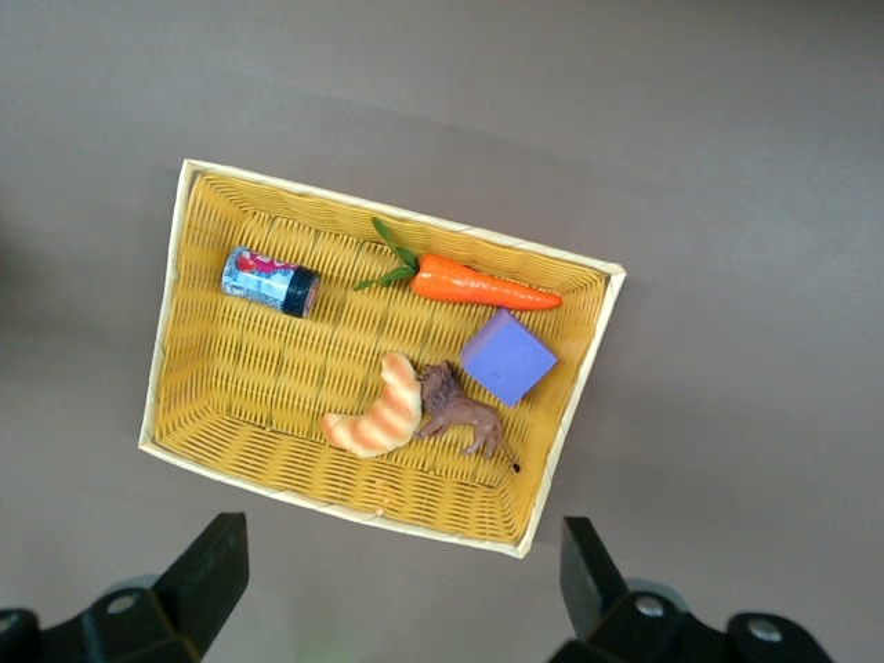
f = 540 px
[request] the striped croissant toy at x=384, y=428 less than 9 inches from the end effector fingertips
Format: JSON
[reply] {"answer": false}
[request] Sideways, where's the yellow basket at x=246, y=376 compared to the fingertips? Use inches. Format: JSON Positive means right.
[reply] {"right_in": -7.5}
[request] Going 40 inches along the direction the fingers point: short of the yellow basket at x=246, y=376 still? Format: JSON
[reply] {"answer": false}
